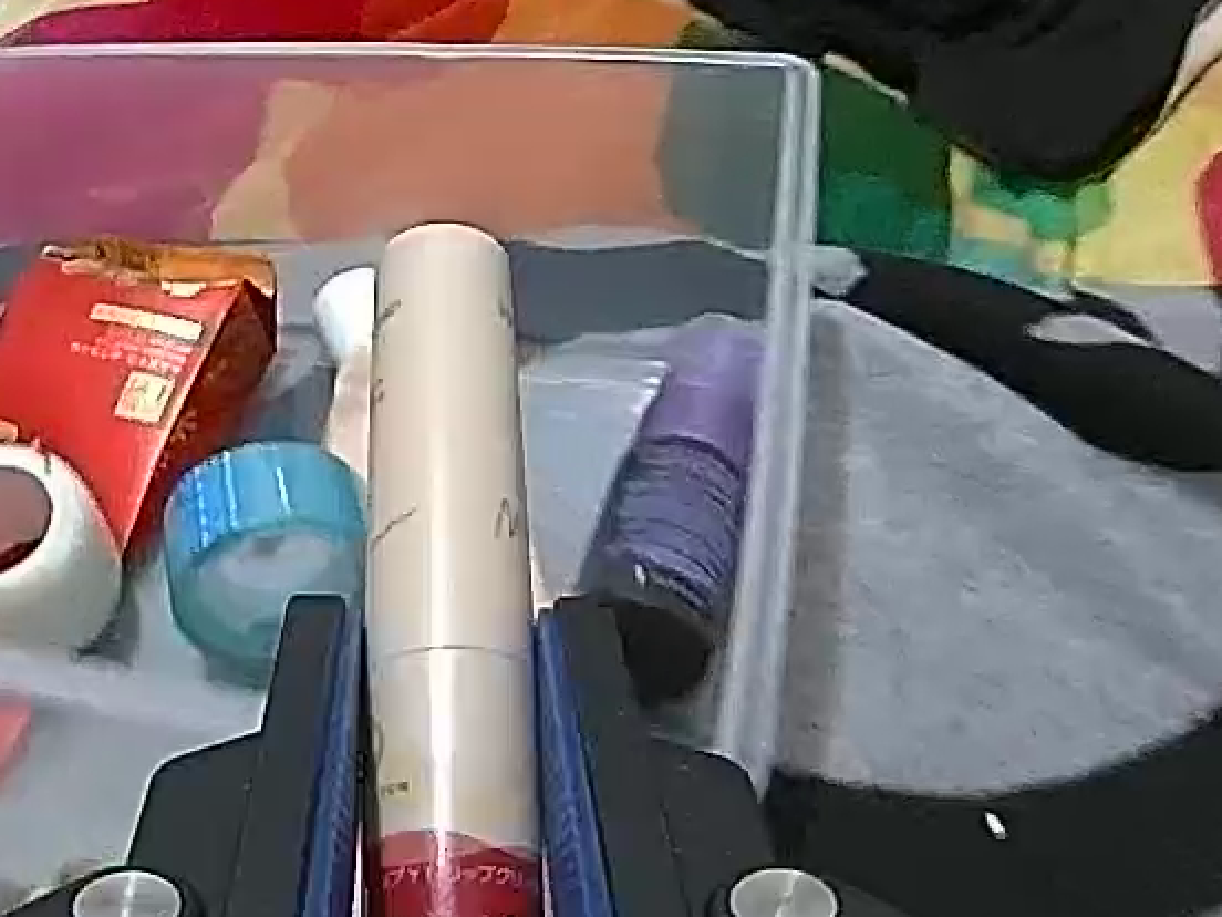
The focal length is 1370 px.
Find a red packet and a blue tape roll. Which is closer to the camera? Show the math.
Red packet: pixel (125, 390), depth ≈ 27.6 cm
Blue tape roll: pixel (262, 545), depth ≈ 22.1 cm
Depths: 22.1 < 27.6
Closer: blue tape roll
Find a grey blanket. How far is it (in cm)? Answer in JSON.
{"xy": [1030, 701], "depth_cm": 21.5}
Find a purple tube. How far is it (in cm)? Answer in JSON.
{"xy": [676, 490], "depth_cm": 23.0}
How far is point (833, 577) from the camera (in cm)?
24.3
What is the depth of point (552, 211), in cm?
28.6
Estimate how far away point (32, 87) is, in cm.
29.8
